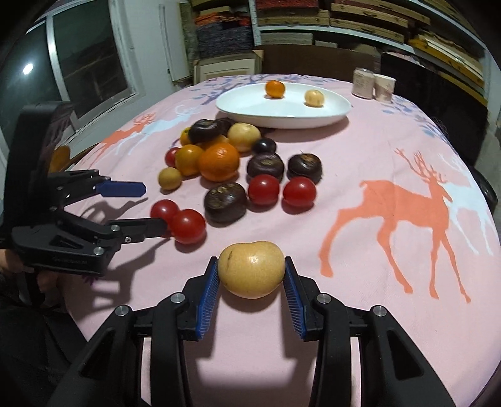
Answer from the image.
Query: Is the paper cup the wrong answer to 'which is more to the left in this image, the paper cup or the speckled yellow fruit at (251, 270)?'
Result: yes
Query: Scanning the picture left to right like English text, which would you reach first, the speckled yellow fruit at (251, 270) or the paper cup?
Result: the speckled yellow fruit
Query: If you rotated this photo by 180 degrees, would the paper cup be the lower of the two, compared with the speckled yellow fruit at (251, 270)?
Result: yes
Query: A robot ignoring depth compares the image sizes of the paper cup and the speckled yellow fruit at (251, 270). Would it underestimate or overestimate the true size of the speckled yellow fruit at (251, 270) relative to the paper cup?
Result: overestimate
